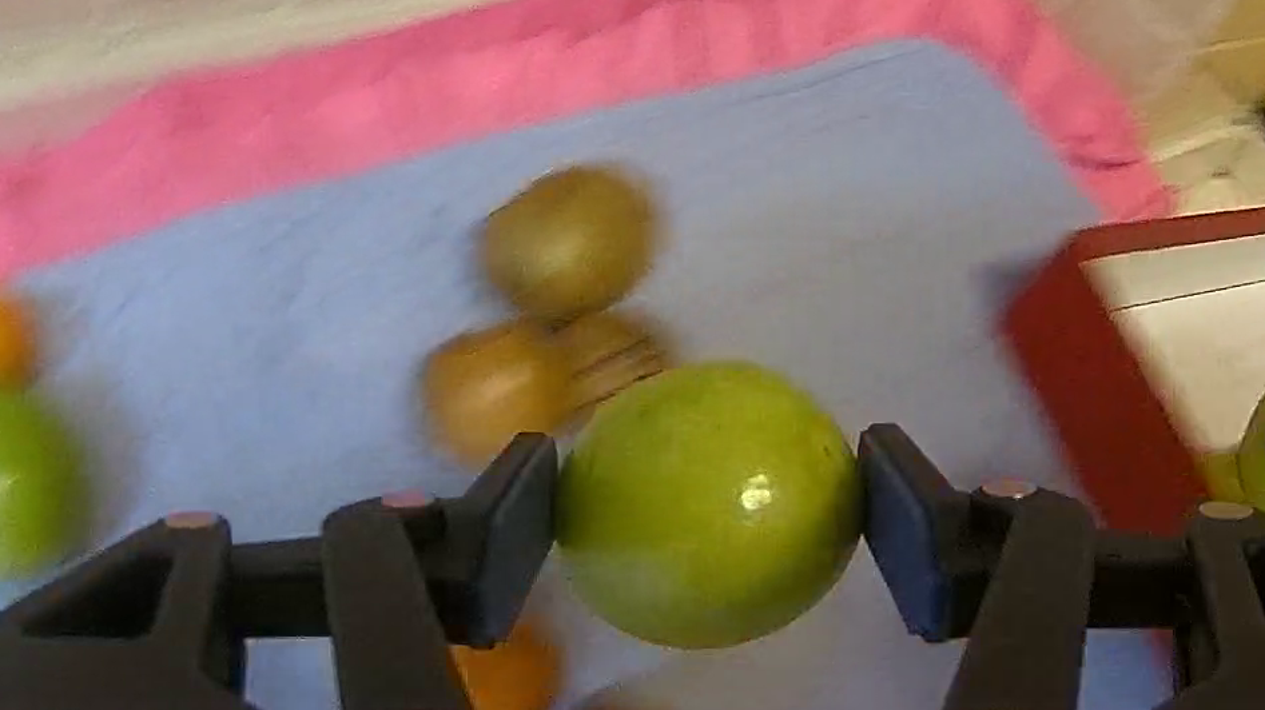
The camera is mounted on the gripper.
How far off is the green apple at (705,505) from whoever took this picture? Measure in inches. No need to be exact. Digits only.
5
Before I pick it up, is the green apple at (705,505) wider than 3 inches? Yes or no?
No.
